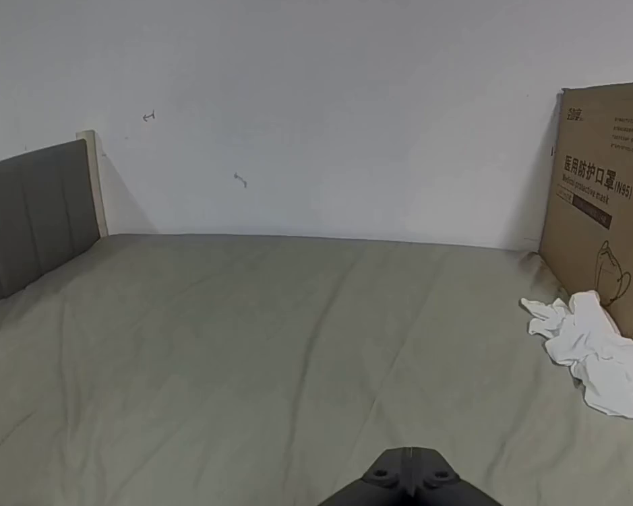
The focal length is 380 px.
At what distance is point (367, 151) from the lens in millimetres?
1073

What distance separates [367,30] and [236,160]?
0.54m

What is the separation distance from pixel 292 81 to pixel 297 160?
23.3 cm

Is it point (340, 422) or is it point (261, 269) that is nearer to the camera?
point (340, 422)

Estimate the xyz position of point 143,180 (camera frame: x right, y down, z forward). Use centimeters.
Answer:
(-61.0, -25.6, 127.2)

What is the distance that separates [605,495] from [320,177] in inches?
40.55

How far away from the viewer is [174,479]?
0.37 metres

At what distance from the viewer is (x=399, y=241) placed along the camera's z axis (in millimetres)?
1144

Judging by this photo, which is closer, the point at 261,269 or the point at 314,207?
the point at 261,269

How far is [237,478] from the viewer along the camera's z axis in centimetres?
37.3

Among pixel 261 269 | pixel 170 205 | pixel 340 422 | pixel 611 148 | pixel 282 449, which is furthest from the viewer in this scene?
pixel 170 205

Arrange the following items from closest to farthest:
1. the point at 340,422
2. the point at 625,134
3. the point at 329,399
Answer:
the point at 340,422
the point at 329,399
the point at 625,134

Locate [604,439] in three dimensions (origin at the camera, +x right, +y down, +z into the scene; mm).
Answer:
(359, 238, 350)

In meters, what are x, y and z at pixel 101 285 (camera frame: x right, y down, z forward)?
(-0.552, 0.066, 0.895)

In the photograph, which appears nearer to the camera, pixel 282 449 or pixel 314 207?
pixel 282 449

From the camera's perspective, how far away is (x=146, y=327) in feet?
2.27

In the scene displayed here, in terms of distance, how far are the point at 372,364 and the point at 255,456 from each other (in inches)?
9.17

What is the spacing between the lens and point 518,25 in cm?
84.3

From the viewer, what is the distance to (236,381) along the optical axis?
537mm

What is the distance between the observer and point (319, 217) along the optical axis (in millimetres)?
1174

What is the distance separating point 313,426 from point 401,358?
19.2cm

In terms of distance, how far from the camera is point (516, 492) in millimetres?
313

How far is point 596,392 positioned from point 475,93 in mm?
839
